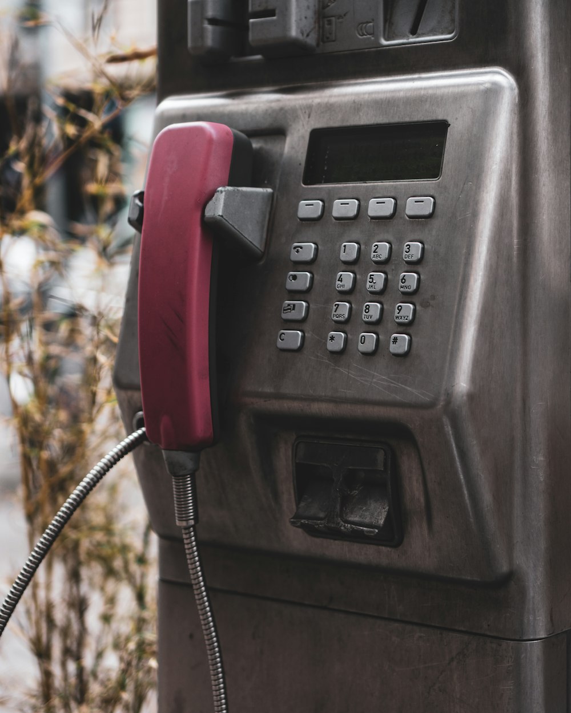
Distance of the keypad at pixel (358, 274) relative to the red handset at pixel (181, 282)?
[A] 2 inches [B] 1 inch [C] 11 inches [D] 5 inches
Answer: D
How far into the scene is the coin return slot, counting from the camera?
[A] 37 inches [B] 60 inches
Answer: A
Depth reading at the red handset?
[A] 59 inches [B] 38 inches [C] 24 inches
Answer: B
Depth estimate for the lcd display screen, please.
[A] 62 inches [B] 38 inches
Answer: B
